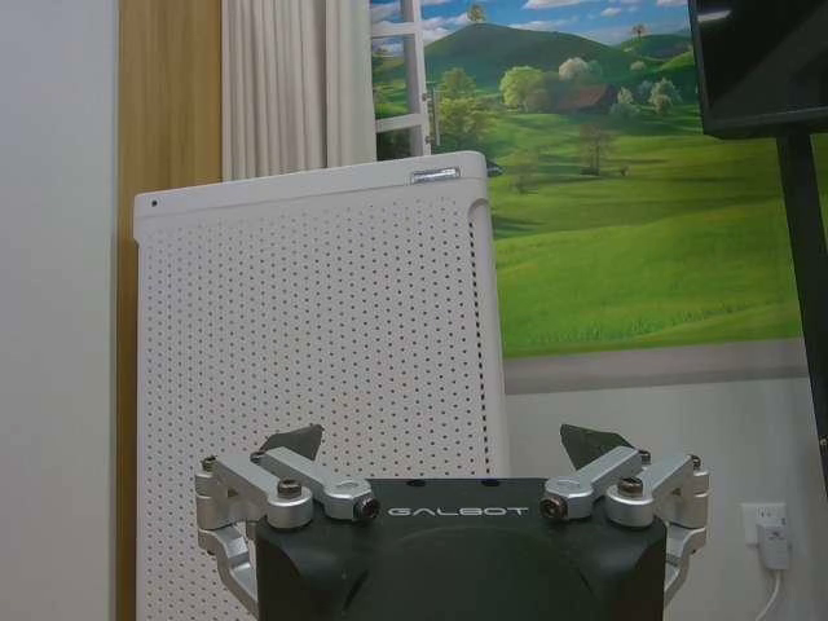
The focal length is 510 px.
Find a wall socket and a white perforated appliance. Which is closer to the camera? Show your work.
Wall socket: pixel (769, 514), depth ≈ 105.4 cm
White perforated appliance: pixel (326, 298), depth ≈ 72.4 cm
Depths: 72.4 < 105.4
Closer to the camera: white perforated appliance
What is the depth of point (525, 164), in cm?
121.4
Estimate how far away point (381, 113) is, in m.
1.29
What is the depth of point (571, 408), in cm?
115.3
